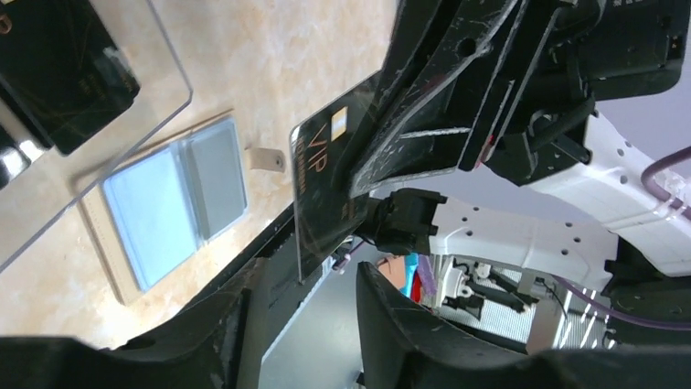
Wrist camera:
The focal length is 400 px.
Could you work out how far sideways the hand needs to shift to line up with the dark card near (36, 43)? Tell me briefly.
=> 13.2 centimetres left, approximately.
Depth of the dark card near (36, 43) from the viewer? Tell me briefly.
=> Around 18.8 centimetres.
